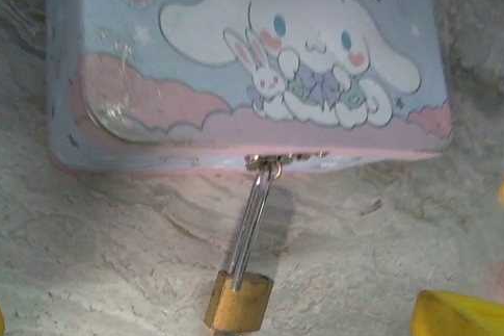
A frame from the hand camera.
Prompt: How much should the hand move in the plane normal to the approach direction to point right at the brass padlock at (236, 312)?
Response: right by 0.6 in; down by 2.8 in

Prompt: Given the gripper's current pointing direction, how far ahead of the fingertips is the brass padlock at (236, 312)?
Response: 2.8 in

